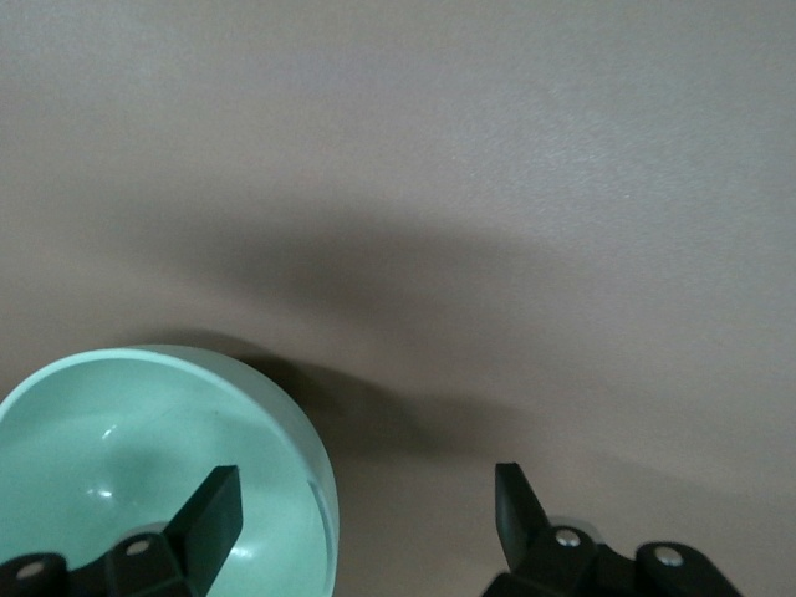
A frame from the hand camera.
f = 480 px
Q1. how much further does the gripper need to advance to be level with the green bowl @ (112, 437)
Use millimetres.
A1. Roughly 46 mm ahead of the tips.

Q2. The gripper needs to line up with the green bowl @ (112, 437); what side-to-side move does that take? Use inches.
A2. About 4.5 in to the left.

